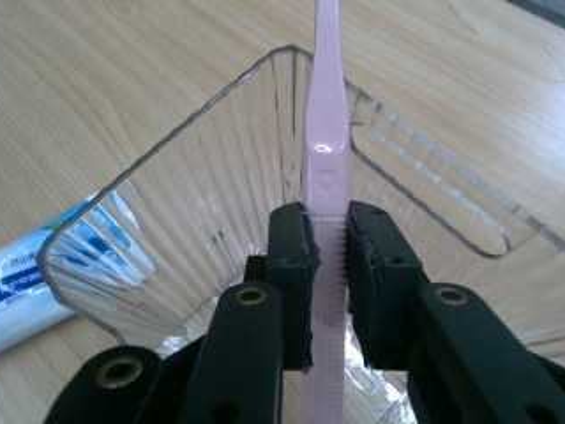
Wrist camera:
The Euclidean distance from the surface at column 170, row 205 to the surface at column 272, row 179 measures 49 millimetres.
Of the surface at column 186, row 288 and the surface at column 431, row 352, the one nearer the lens is the surface at column 431, row 352.
From the surface at column 0, row 128 to the surface at column 186, row 288 it is 183 millimetres.
Checking the surface at column 375, row 387 against the surface at column 0, row 128, the one with less depth is the surface at column 375, row 387.
Depth comparison of the surface at column 170, row 205 and the surface at column 272, row 179: the farther is the surface at column 272, row 179.
